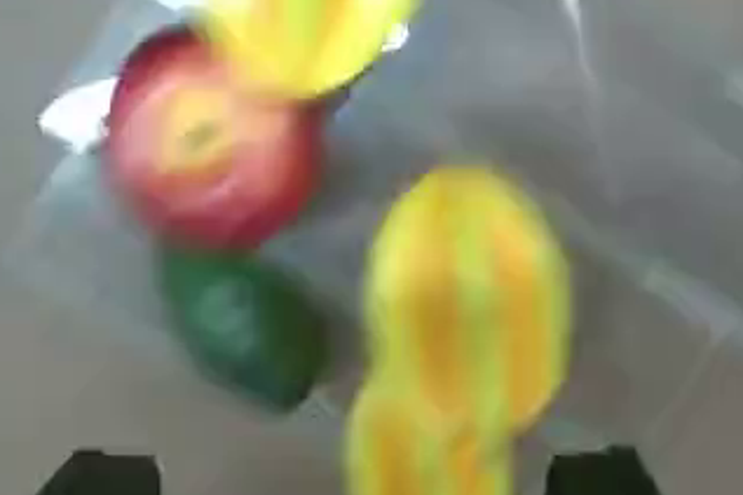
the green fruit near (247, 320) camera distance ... 38 cm
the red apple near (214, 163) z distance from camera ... 30 cm
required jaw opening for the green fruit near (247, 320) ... 5 cm
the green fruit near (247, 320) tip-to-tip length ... 8 cm
